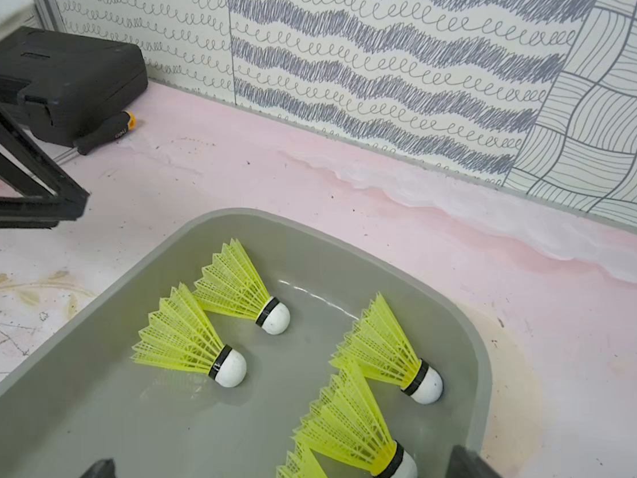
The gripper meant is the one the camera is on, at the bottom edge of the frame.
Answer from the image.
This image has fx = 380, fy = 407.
Query: How far is the shuttlecock at [230, 290] beyond where the jaws currently end, along the gripper axis?
Result: 8.0 inches
Query: Is the shuttlecock at [230, 290] found on the right side of the jaws from the camera's view? True or false?
Result: false
Query: Is the shallow grey plastic storage box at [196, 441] less than 5 inches from the gripper's fingertips? True or false?
Result: false
